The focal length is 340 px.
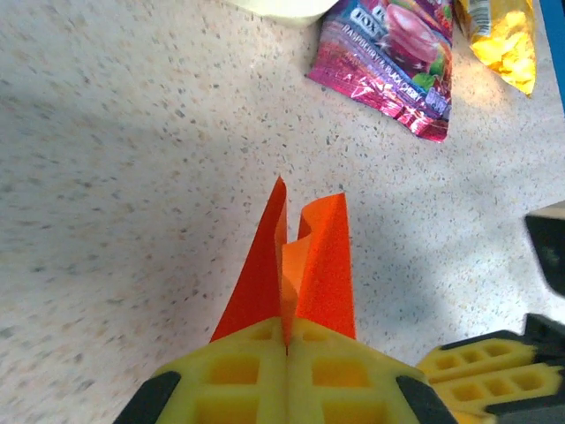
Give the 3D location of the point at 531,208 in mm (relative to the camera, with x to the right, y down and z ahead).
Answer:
(266, -3, 363)

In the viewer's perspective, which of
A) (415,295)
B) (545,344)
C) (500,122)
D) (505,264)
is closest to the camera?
(545,344)

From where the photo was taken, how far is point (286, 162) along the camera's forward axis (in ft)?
0.697

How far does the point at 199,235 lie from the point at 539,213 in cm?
16.4

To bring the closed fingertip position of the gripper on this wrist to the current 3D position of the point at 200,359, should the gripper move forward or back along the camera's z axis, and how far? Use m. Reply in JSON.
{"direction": "back", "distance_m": 0.025}

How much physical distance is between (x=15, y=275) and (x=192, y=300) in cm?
7.5

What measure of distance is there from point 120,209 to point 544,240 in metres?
0.198

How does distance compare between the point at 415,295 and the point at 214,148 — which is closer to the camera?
the point at 214,148

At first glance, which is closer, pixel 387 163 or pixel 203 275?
pixel 203 275

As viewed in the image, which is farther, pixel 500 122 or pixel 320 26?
pixel 500 122

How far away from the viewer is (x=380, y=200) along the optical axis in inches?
9.84

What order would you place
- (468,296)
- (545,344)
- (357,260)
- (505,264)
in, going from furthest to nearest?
(505,264), (468,296), (357,260), (545,344)

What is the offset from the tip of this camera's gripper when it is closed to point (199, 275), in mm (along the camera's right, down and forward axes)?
(-44, -1, 84)

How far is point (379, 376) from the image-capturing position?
0.204ft

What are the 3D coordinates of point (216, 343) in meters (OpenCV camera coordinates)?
(-0.014, 0.029, 0.075)

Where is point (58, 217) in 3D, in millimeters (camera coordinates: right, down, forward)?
(-98, 3, 149)

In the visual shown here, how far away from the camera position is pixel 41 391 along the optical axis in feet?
0.456

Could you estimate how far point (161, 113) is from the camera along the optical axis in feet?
0.583

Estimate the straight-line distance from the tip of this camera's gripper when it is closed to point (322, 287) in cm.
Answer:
4.3

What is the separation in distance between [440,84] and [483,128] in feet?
0.356

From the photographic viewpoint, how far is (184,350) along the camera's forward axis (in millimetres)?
169

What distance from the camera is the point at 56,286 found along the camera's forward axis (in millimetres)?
146

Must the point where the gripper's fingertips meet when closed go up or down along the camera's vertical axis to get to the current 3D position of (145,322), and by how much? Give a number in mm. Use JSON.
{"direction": "down", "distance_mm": 18}

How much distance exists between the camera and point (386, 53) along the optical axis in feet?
0.752

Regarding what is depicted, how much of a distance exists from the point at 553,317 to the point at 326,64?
356 mm

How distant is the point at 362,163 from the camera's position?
0.804ft

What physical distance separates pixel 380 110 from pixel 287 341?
22.4 cm
